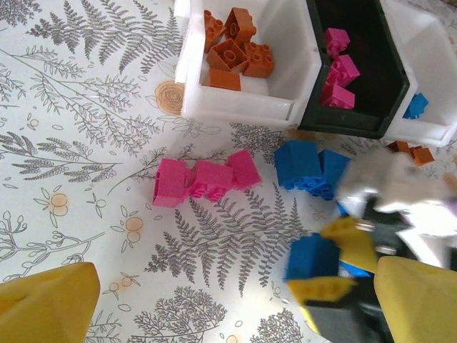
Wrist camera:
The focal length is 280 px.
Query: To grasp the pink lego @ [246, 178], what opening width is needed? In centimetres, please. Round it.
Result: 2 centimetres
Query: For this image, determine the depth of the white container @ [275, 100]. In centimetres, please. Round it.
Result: 26 centimetres
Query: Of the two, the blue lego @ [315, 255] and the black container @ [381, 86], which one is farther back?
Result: the black container
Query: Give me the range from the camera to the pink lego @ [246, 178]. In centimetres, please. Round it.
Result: 24 centimetres
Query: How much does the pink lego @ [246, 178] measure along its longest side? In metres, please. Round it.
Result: 0.03 metres
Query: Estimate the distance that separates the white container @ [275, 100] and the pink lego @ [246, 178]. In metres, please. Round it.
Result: 0.08 metres
